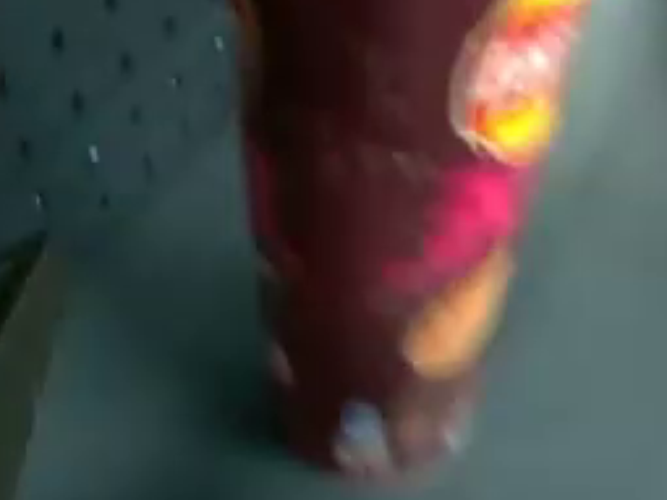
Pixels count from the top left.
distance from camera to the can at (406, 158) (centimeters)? About 16.1 centimeters.
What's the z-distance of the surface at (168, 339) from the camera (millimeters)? Close to 310 millimeters.
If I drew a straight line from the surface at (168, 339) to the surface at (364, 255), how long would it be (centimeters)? I'd say 14.7 centimeters.
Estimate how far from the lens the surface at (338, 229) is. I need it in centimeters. Estimated at 17.8 centimeters.
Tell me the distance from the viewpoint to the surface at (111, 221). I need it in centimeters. Roughly 34.0 centimeters from the viewpoint.
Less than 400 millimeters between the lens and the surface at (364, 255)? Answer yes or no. Yes
